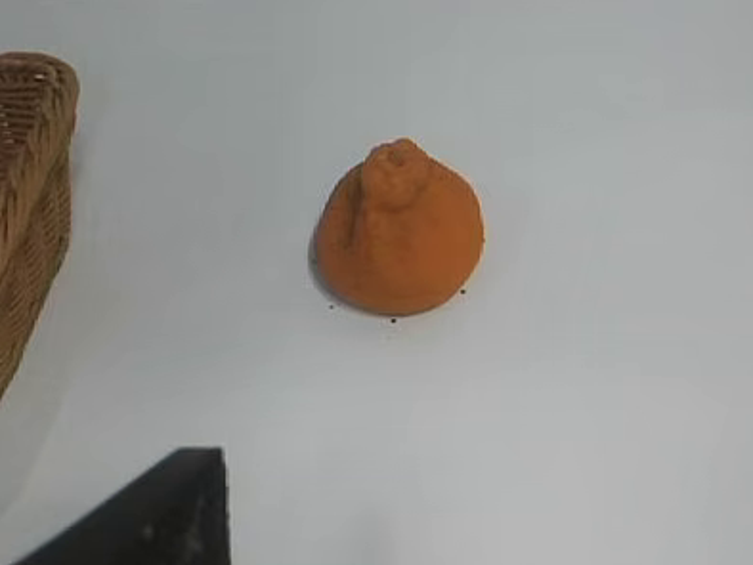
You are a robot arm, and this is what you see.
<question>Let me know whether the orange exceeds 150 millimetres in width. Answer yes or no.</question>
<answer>no</answer>
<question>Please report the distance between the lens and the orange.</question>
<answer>Looks like 455 millimetres.</answer>
